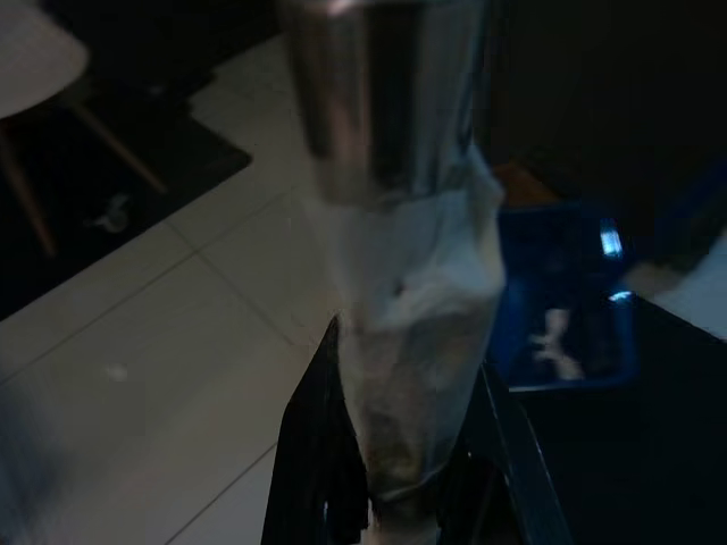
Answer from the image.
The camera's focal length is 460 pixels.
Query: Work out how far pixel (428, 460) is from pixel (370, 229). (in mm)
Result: Somewhere around 37 mm.
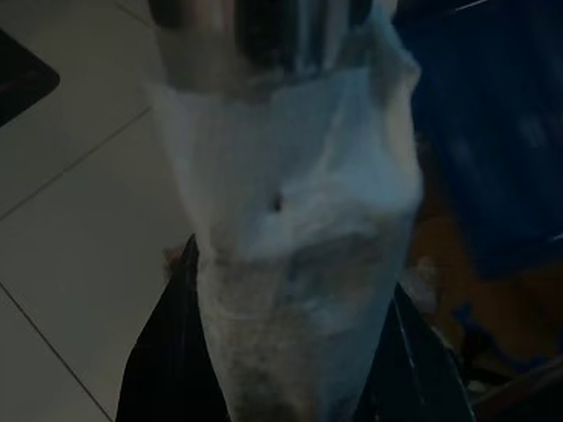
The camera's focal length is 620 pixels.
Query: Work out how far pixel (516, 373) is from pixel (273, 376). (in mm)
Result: Somewhere around 984 mm.
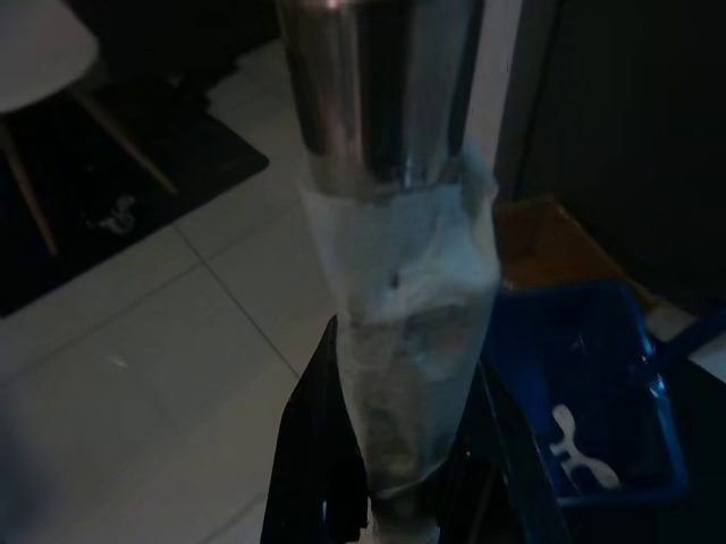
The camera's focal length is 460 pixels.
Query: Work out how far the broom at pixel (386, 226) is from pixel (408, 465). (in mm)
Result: Somewhere around 36 mm.
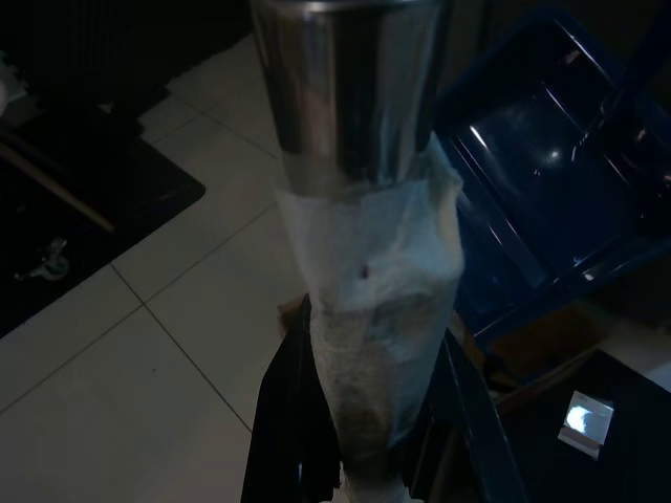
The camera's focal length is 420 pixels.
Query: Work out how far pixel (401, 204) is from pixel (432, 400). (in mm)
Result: Somewhere around 30 mm.
